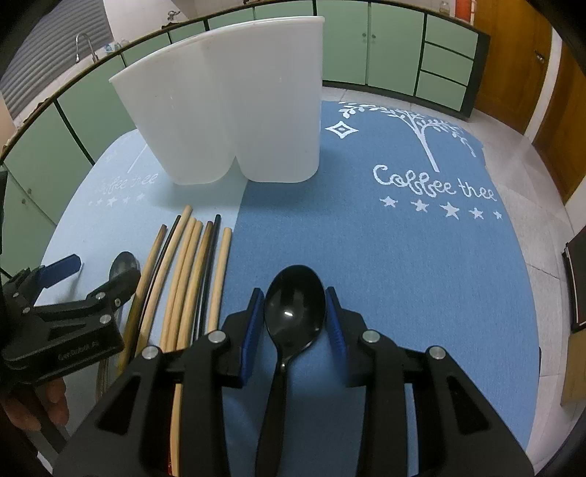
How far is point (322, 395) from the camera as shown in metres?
0.096

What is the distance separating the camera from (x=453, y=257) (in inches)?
5.04

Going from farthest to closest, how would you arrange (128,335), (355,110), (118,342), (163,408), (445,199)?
(355,110), (445,199), (128,335), (118,342), (163,408)

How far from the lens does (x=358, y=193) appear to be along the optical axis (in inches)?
6.40

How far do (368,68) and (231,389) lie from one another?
178.7cm

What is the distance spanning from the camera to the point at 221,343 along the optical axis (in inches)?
2.94

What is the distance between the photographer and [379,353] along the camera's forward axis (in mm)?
66

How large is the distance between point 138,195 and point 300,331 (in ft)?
0.679

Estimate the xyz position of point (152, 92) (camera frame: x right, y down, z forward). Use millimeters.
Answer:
(-90, -94, 98)

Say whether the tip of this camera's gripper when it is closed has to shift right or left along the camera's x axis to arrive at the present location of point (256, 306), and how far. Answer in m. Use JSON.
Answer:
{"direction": "left", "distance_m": 0.019}

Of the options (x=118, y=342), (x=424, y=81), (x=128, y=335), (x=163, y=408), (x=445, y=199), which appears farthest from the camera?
(x=424, y=81)

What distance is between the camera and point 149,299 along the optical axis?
127 mm

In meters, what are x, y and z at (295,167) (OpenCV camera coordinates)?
(0.001, -0.053, 0.160)

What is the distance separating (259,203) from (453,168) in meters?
0.189

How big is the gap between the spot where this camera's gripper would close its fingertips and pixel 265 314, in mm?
24

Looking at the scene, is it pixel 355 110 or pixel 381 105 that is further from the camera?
pixel 381 105

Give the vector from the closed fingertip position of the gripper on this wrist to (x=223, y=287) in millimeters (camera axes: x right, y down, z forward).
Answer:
(-45, -7, 4)

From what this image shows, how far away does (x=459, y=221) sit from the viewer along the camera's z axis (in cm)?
14.2

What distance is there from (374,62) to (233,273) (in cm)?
170.7

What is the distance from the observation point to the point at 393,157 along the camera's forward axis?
0.182 m

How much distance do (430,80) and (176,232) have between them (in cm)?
175.8

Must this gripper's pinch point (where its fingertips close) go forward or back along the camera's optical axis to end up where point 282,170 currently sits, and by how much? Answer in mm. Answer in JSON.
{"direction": "forward", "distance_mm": 33}

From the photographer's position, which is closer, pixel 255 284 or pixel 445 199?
pixel 255 284

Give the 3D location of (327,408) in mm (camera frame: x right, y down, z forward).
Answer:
(18, 88, 92)

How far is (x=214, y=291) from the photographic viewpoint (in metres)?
0.127

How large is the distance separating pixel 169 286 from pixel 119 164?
234mm
